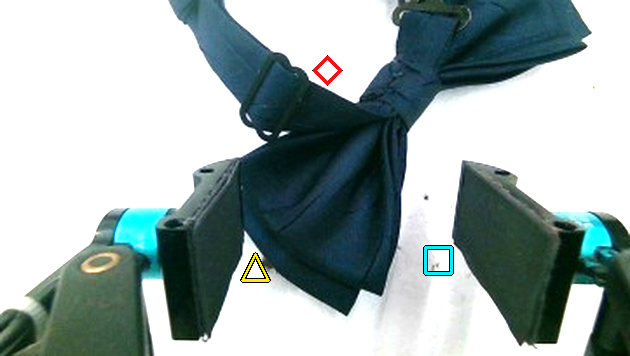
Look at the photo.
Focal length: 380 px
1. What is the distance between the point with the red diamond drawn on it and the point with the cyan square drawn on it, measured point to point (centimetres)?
6.9 cm
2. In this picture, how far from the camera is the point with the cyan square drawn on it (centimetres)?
11.6 cm
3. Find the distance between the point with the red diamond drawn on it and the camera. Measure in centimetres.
12.2 cm
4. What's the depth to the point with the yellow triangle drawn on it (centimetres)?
11.9 cm
